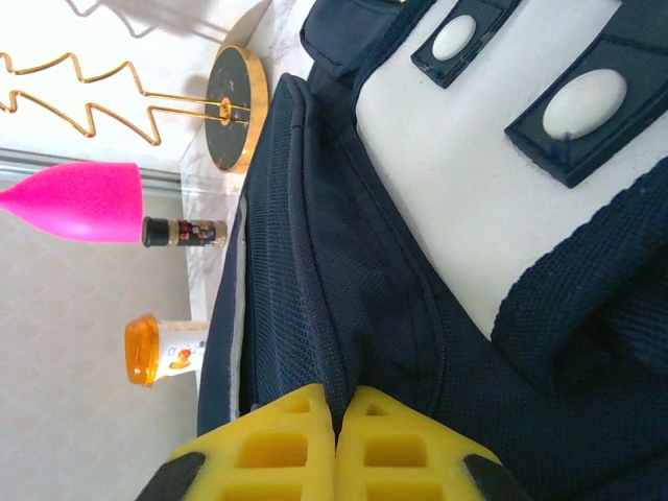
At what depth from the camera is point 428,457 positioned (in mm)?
64

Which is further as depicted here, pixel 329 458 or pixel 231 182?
pixel 231 182

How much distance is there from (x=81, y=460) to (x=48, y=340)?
0.187 m

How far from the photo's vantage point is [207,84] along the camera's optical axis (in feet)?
1.986

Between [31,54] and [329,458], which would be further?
[31,54]

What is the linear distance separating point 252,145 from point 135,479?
1.794 ft

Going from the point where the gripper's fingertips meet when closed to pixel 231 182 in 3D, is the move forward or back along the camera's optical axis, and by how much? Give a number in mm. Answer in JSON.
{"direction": "forward", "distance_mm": 477}

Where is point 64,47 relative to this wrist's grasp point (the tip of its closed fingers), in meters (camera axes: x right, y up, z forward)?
(-0.330, 0.289, 0.405)

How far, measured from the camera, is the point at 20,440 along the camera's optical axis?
572 mm

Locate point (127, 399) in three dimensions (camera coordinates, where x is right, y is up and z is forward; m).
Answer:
(-0.336, -0.237, 0.665)

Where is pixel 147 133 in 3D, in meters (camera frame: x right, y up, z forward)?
(-0.311, 0.202, 0.681)

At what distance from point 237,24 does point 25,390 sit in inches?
23.36

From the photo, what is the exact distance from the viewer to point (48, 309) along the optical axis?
641 millimetres

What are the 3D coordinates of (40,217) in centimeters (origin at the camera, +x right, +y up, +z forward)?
(-26.0, 3.2, 36.1)

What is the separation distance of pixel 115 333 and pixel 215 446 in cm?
71.8

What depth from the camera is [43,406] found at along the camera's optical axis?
0.599m

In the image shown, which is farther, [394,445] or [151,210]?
[151,210]

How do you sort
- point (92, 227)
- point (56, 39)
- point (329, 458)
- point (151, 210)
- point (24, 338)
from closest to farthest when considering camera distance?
1. point (329, 458)
2. point (92, 227)
3. point (56, 39)
4. point (24, 338)
5. point (151, 210)

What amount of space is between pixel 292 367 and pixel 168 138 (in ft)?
2.320

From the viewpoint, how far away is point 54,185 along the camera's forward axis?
0.364 meters

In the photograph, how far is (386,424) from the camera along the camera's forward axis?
0.074m

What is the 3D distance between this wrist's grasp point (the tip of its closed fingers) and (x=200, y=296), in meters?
0.607

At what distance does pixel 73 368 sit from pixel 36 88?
0.411m

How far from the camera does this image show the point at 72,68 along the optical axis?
526 mm

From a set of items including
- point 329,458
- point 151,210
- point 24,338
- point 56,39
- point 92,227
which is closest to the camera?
point 329,458

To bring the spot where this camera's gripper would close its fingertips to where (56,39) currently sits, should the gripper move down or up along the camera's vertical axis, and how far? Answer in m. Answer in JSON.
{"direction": "up", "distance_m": 0.292}

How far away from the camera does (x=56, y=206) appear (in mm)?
361
